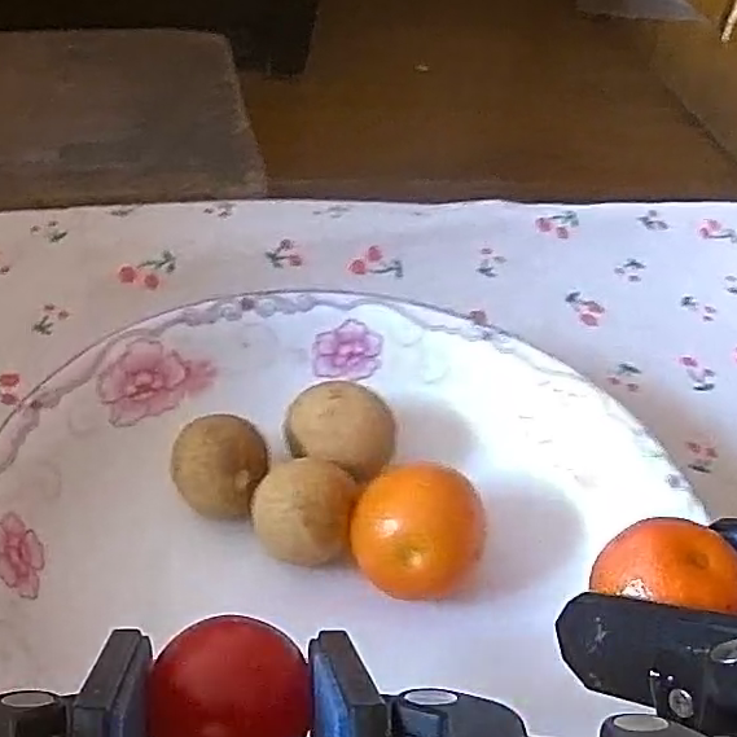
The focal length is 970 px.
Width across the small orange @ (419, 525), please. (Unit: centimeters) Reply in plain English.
The true width of the small orange @ (419, 525) is 3 cm.
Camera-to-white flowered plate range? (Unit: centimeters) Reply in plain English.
The photo places the white flowered plate at a depth of 24 cm.
